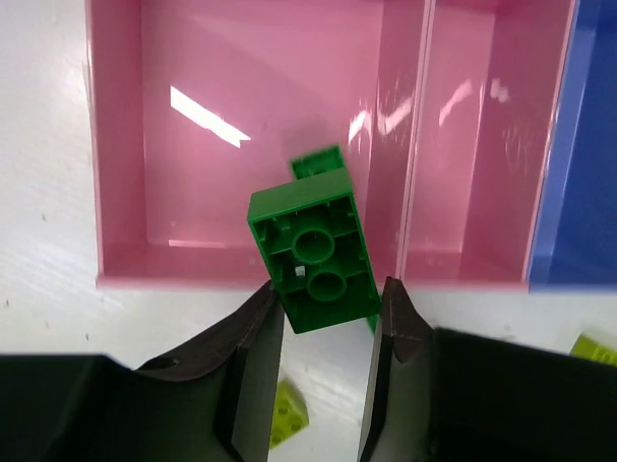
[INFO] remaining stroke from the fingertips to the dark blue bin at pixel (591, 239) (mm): 93
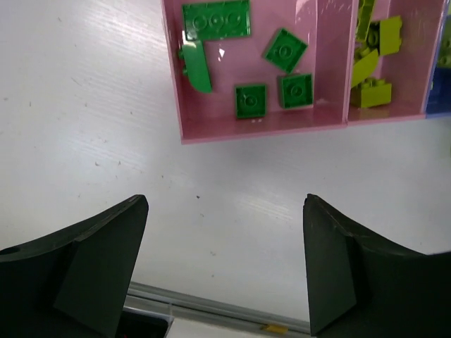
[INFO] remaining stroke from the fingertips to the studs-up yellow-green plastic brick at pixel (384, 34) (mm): 182
